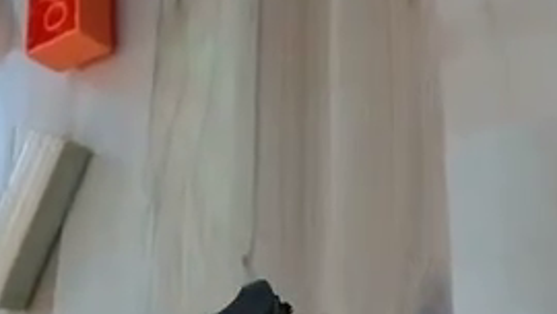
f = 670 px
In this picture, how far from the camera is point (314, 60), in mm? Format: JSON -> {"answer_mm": 266}
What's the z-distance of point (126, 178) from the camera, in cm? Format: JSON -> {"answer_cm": 29.7}
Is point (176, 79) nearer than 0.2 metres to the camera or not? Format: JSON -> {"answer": false}
